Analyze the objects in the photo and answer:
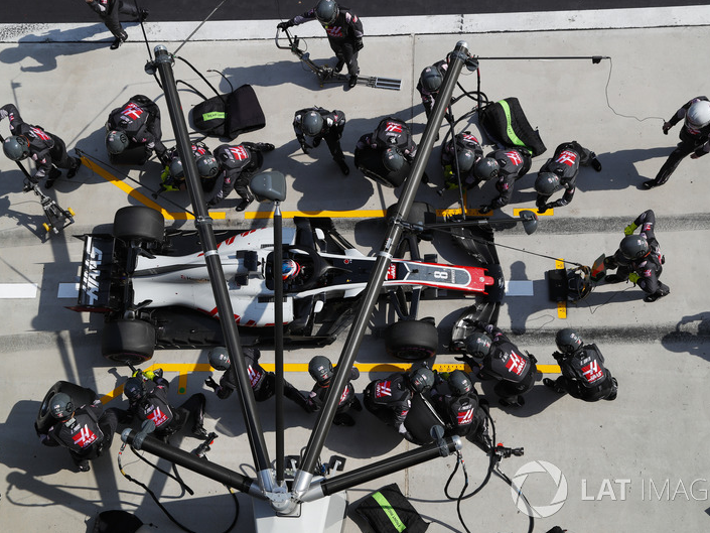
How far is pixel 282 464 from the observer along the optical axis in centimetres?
607

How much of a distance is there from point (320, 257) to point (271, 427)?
2.87 meters

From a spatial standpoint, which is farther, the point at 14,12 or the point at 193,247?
the point at 14,12

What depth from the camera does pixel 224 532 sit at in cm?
929

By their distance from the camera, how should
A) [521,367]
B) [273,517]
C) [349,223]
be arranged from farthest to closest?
1. [349,223]
2. [521,367]
3. [273,517]

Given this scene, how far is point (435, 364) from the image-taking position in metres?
10.0

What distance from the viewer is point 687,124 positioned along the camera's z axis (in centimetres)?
969

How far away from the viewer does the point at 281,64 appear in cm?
1208

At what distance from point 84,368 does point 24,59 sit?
6.52 metres

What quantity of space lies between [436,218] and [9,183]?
7899 millimetres

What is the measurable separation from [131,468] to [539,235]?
766cm

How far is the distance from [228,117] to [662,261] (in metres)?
7.74

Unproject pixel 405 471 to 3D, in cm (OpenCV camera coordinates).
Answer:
(76, 308, 936)

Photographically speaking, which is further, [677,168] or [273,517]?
[677,168]

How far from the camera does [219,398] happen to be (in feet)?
32.5

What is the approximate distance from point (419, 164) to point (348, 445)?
4.86 meters

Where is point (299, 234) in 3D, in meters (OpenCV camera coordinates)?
(-0.89, -0.52, 9.95)

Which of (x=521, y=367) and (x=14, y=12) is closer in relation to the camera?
(x=521, y=367)

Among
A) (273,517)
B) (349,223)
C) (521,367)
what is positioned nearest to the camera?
(273,517)

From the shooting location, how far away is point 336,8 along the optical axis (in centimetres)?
1033

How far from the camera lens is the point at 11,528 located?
375 inches

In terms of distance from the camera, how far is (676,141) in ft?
36.4

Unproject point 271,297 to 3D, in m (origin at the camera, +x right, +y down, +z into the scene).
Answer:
(-1.29, 0.48, 9.54)
